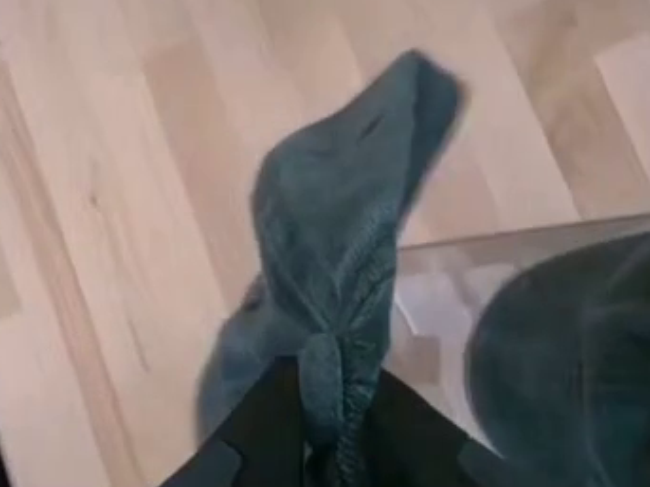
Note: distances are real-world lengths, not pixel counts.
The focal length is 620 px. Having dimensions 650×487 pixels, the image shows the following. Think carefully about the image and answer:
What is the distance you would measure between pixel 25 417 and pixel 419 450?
41.6cm

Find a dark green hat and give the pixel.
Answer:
[336,224]

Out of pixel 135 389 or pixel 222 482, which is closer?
pixel 222 482

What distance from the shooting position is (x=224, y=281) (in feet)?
1.349

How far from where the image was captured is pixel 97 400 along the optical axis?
40.6 centimetres

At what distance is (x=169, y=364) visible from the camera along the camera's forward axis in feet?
1.332

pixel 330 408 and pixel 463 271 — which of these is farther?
pixel 463 271

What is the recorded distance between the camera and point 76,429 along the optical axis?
0.405 metres

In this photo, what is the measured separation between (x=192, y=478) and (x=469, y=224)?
362 millimetres

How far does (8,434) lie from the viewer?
0.407 meters

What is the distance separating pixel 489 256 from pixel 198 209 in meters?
0.195

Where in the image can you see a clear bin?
[522, 252]

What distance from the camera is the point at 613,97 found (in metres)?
0.410

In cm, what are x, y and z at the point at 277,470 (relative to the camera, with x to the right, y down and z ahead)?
(-0.5, 2.4, 6.3)

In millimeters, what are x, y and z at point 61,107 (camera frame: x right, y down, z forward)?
(-191, -99, 436)

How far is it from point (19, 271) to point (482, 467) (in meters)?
0.426

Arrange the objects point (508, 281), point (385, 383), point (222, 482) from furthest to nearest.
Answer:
point (508, 281) → point (385, 383) → point (222, 482)

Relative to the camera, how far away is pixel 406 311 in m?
0.400

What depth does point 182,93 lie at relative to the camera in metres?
0.430
